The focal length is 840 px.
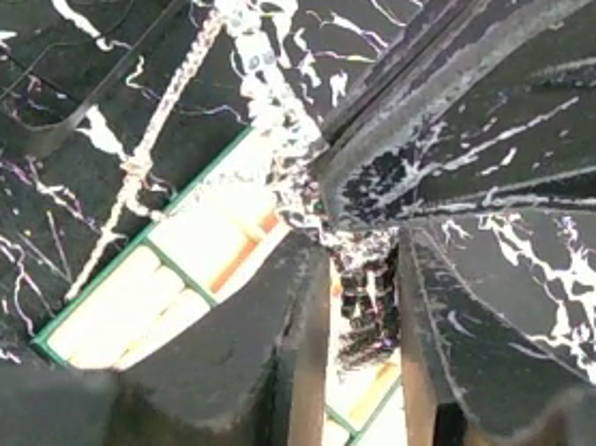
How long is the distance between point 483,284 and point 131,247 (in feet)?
0.682

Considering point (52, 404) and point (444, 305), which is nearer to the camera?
point (52, 404)

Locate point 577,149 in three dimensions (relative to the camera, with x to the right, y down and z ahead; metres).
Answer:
(0.039, -0.010, 0.113)

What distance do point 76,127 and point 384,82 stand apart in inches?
13.61

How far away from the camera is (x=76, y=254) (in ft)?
1.401

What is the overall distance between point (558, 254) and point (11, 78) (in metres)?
0.331

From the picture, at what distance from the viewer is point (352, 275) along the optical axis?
0.126 metres

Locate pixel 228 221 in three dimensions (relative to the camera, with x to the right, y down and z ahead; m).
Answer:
(-0.035, -0.002, 0.439)

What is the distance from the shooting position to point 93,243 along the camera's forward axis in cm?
43.0

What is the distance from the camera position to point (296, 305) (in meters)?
0.100

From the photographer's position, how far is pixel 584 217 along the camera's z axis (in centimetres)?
52.6

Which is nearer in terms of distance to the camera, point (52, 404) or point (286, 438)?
point (52, 404)

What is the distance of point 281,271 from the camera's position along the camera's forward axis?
0.113 metres

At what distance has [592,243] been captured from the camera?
0.524 m

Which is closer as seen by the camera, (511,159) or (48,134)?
(511,159)

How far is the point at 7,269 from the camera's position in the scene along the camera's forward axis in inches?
16.38

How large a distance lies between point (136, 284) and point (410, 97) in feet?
1.057
